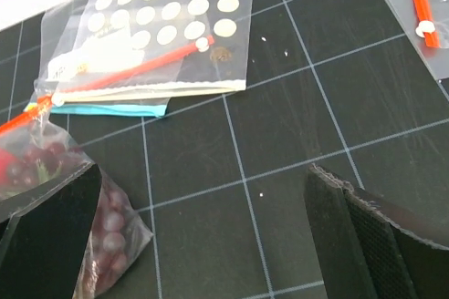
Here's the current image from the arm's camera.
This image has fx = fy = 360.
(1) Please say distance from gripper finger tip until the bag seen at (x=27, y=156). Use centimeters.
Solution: 26.7
